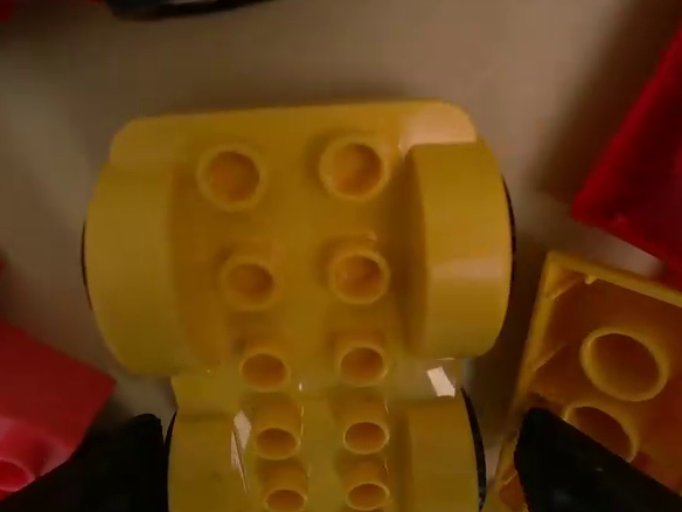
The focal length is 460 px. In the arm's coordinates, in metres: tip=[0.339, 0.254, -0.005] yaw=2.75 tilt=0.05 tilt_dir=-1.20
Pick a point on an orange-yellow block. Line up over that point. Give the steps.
Orange-yellow block: pixel (623, 365)
Going straight down, the gripper lands at: (342, 436)
Error right in the image ~ 0.050 m
Error up in the image ~ 0.022 m
Image right, in the arm's axes = (cos(yaw), sin(yaw)) = (cos(2.75), sin(2.75)) = (-0.924, 0.382)
Image up, in the arm's axes = (-sin(yaw), cos(yaw)) = (-0.382, -0.924)
Move = error right * image right + error up * image up = 0.050 * (-0.924, 0.382) + 0.022 * (-0.382, -0.924) = (-0.055, -0.001) m
Goal = tip + move = (0.339, 0.254) + (-0.055, -0.001) = (0.284, 0.253) m
Distance to move = sqrt((-0.055)**2 + (-0.001)**2) = 0.055 m
Lined up before the move (within 0.02 m)? 0.055 >= 0.02, so no
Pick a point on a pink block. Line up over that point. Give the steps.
Pink block: pixel (21, 395)
Going straight down, the gripper lands at: (342, 436)
Error right in the image ~ -0.063 m
Error up in the image ~ 0.012 m
Image right, in the arm's axes = (cos(yaw), sin(yaw)) = (cos(2.75), sin(2.75)) = (-0.924, 0.382)
Image up, in the arm's axes = (-sin(yaw), cos(yaw)) = (-0.382, -0.924)
Move = error right * image right + error up * image up = -0.063 * (-0.924, 0.382) + 0.012 * (-0.382, -0.924) = (0.054, -0.035) m
Goal = tip + move = (0.339, 0.254) + (0.054, -0.035) = (0.393, 0.219) m
Distance to move = sqrt(0.054**2 + (-0.035)**2) = 0.064 m
Lined up before the move (within 0.02 m)? 0.064 >= 0.02, so no
